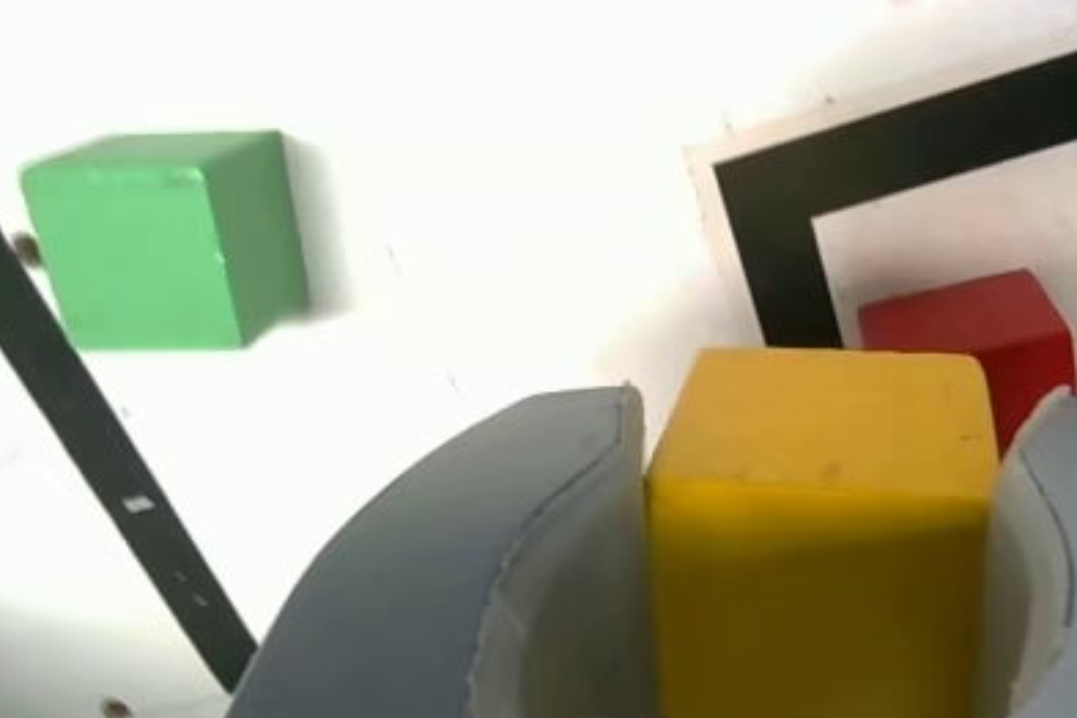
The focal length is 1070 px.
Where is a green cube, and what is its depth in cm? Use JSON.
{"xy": [168, 234], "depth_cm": 21.7}
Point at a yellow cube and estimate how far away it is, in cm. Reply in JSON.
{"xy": [856, 667], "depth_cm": 12.1}
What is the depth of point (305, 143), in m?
0.245
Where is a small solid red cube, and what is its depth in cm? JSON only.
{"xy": [1001, 319], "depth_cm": 22.5}
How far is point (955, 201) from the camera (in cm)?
23.9
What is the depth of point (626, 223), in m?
0.247
